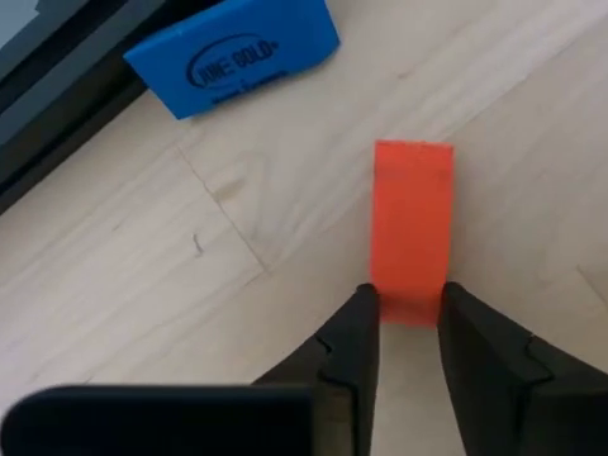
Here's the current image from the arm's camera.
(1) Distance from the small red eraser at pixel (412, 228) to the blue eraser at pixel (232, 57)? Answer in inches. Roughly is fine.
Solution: The actual distance between the blue eraser at pixel (232, 57) and the small red eraser at pixel (412, 228) is close to 2 in.
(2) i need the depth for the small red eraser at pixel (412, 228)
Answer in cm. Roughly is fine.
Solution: The camera is separated from the small red eraser at pixel (412, 228) by 9 cm.
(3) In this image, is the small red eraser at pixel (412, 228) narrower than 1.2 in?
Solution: Yes
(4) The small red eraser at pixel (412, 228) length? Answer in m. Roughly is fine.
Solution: The longest visible dimension of the small red eraser at pixel (412, 228) is 0.04 m.
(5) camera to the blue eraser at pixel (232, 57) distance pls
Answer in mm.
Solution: The distance from the camera to the blue eraser at pixel (232, 57) is 97 mm.
